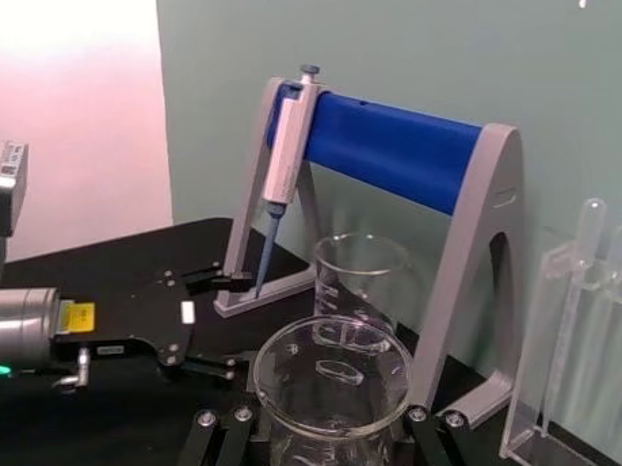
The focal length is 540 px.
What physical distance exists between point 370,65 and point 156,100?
61.3 cm

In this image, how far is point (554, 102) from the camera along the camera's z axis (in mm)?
426

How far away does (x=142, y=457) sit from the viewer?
43.7 cm

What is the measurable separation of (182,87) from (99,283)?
447mm

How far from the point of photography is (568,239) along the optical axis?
44.8 centimetres

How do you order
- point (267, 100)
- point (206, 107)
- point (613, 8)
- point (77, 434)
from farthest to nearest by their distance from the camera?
point (206, 107) → point (267, 100) → point (77, 434) → point (613, 8)

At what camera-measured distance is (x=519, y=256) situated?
0.433 meters

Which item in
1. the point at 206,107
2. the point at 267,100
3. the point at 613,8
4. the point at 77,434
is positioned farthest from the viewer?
the point at 206,107

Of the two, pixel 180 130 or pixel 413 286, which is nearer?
pixel 413 286

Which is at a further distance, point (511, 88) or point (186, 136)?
point (186, 136)

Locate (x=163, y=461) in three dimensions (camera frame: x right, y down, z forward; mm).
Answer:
(-119, 183, 434)

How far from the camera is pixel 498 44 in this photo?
1.487 ft

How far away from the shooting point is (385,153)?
0.452 metres

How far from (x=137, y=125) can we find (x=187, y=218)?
8.48 inches

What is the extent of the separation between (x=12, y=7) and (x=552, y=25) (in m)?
0.847

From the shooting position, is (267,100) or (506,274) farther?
(267,100)

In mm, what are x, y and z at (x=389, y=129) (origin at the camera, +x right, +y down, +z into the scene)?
(66, -88, 449)

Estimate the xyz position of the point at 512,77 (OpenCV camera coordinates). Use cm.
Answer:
(17.2, -13.2, 44.9)

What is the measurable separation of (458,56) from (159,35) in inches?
28.05

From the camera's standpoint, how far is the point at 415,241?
0.592 meters

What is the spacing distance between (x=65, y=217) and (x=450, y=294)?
2.902 ft

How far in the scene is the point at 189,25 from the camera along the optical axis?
0.904 m

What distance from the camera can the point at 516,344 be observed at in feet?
1.596
